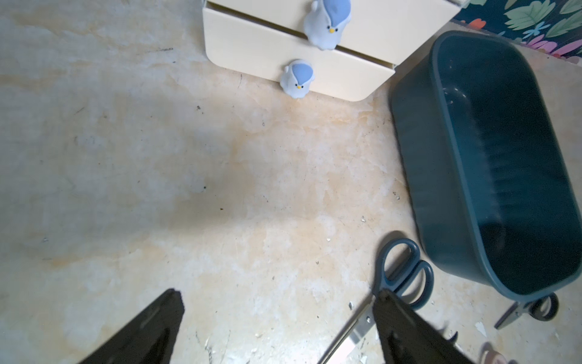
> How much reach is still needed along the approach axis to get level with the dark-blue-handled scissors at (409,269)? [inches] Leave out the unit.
3.3
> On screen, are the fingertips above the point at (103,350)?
yes
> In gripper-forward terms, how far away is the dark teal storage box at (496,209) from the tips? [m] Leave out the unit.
0.157
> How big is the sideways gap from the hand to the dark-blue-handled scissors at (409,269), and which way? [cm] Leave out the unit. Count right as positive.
12.9
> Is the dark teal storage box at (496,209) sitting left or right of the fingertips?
right
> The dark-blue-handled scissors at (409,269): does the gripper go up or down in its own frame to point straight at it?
down
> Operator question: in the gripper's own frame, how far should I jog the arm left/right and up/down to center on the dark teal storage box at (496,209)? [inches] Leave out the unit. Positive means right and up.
(10.8, -2.3)
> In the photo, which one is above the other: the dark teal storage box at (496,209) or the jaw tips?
the dark teal storage box at (496,209)
